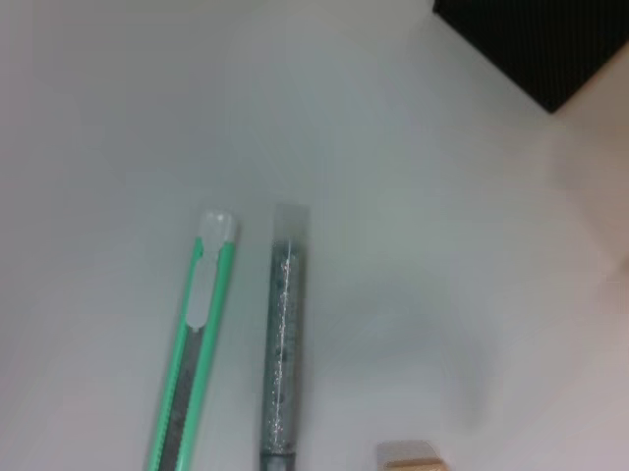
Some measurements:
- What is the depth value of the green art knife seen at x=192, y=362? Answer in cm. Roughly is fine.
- 24cm from the camera.
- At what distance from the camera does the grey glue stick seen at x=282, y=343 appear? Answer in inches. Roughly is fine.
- It's 9in away.
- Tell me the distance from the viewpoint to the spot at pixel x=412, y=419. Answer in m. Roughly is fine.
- 0.23m.
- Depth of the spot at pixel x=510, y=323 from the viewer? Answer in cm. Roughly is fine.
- That's 24cm.
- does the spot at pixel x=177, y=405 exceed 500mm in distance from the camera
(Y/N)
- N
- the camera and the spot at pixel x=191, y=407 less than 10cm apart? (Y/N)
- N
